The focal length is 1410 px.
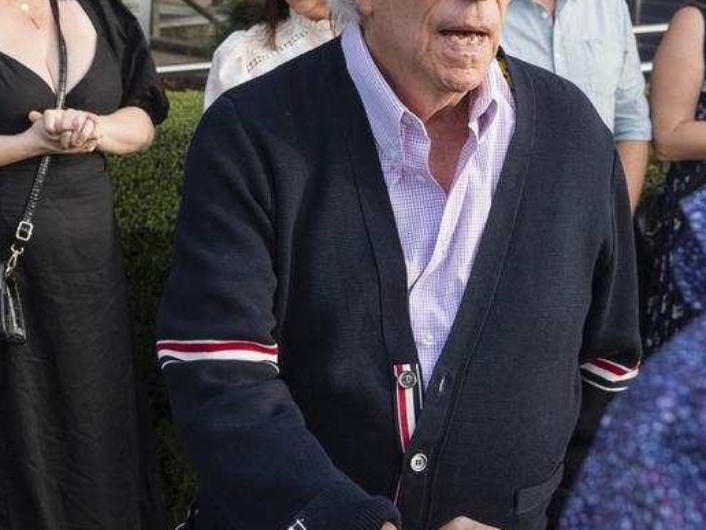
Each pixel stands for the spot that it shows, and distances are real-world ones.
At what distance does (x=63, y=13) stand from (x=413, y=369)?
232cm

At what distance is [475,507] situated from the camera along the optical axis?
2.26m

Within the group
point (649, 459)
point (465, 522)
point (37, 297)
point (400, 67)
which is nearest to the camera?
point (649, 459)

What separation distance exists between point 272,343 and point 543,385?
45cm

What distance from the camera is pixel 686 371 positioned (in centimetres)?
97

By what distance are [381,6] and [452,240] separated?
0.43 metres

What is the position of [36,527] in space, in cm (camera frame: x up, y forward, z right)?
(-74, 408, -90)

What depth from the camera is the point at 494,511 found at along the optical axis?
2288 millimetres

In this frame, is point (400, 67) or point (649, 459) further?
point (400, 67)

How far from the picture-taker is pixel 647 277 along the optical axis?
414cm

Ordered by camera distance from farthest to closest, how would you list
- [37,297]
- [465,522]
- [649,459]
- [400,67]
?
[37,297] > [400,67] > [465,522] > [649,459]

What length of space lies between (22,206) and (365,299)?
1.96m

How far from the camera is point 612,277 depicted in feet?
7.93

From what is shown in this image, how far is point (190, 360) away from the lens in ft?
7.08

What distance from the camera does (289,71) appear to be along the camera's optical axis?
2347mm

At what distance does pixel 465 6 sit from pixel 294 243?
0.50 metres

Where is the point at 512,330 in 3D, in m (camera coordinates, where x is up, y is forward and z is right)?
(-0.10, 2.24, 0.25)

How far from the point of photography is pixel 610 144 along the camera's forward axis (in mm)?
2461

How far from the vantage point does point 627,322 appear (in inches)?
97.2

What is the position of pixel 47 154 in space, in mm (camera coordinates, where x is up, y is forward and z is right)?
(303, 3865, -833)

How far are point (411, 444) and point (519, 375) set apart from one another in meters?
0.21

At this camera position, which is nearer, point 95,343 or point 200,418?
point 200,418

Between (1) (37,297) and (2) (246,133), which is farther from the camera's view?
(1) (37,297)
